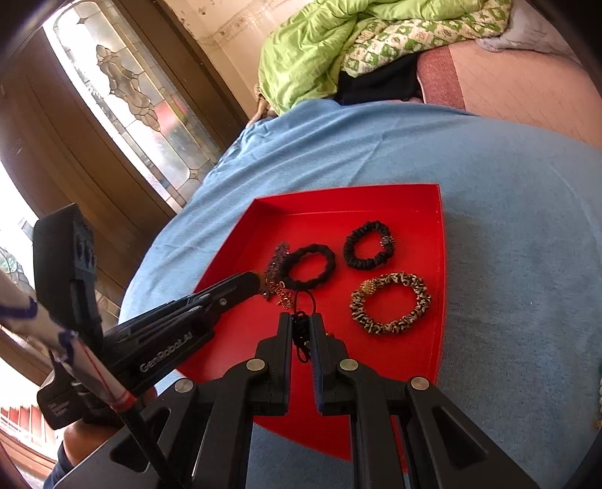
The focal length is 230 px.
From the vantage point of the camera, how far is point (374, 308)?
0.177 m

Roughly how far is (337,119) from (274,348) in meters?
0.476

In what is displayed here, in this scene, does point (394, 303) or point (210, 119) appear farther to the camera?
point (210, 119)

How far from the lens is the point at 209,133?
90.3 cm

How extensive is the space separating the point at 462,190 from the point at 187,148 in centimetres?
101.6

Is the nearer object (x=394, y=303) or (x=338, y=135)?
(x=394, y=303)

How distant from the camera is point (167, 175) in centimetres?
81.5

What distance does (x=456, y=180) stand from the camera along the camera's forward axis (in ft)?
0.740

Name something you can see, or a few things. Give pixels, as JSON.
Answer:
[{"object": "black cord", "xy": [300, 331]}]

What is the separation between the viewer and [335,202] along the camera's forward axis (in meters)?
0.262

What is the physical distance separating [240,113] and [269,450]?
4.111ft

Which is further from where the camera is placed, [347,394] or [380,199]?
[380,199]

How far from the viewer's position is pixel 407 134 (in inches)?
13.07

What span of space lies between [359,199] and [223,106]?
104.0 cm

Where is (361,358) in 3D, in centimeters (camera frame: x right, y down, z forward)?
(4.8, 7.3, 15.6)

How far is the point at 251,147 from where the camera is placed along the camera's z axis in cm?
58.7

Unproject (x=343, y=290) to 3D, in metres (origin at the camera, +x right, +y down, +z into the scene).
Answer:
(0.041, 0.027, 0.201)

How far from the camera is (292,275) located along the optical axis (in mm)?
236
